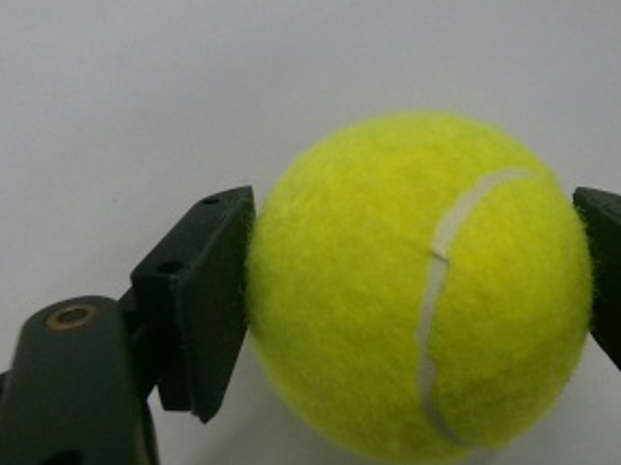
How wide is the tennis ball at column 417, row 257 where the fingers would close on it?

5.4 centimetres

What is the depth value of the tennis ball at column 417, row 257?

5.9 centimetres

